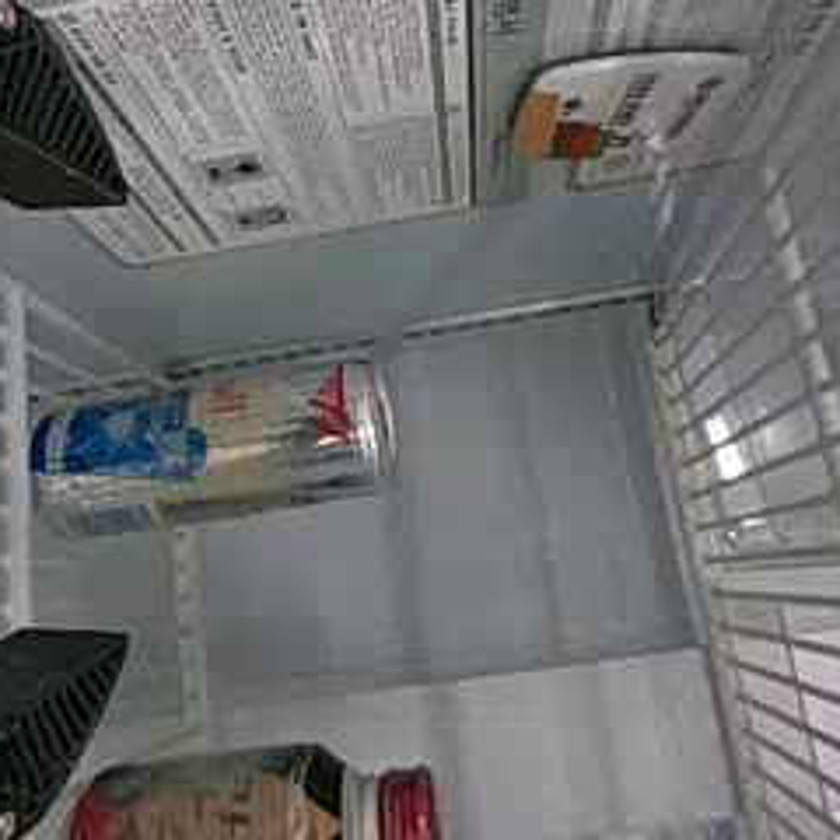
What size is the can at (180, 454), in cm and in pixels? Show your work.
Physical span ~ 13.1 cm
Endpoints: (37, 479), (389, 420)
Apparent span = sqrt((389 - 37)**2 + (479 - 420)**2) = 357 px
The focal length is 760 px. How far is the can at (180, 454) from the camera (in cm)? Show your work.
Distance = focal length * physical span / apparent span = 760 * 13.1 / 357 = 27.9 cm
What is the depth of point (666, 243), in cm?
35.3
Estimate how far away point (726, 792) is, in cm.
37.8
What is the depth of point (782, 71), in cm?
23.2
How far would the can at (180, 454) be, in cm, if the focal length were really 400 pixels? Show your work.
Distance = focal length * physical span / apparent span = 400 * 13.1 / 357 = 14.7 cm
